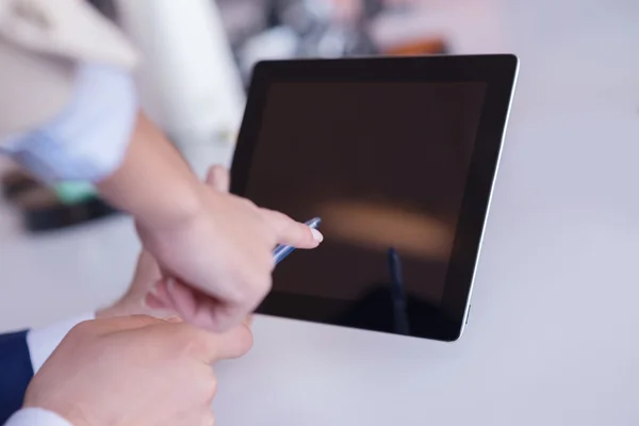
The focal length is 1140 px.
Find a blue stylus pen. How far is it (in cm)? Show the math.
Position in the image: (290, 249)
Endpoints: (275, 259), (320, 218)
Apparent span = √((320 − 275)² + (259 − 218)²) = 61 px
True span ≈ 3.7 cm
Distance from the camera = focal length × true span ÷ apparent span = 1140 × 3.7 ÷ 61 = 69.1 cm
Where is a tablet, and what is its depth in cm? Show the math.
Position in the image: (378, 183)
Endpoints: (376, 330), (378, 60)
Apparent span = √((378 − 376)² + (330 − 60)²) = 270 px
True span ≈ 18.6 cm
Distance from the camera = focal length × true span ÷ apparent span = 1140 × 18.6 ÷ 270 = 78.5 cm
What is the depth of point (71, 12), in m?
0.538
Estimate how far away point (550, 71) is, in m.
1.023
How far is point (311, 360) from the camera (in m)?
0.767
